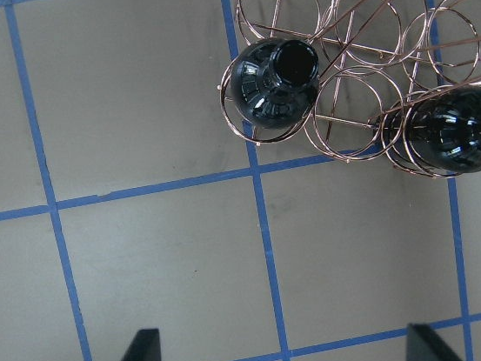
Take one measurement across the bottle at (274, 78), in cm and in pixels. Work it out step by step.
Real size ≈ 6.8 cm
Endpoints: (274, 38), (274, 128)
Apparent size = 128 - 38 = 90 px
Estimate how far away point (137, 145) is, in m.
0.475
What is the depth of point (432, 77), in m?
0.481
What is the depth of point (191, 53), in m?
0.466
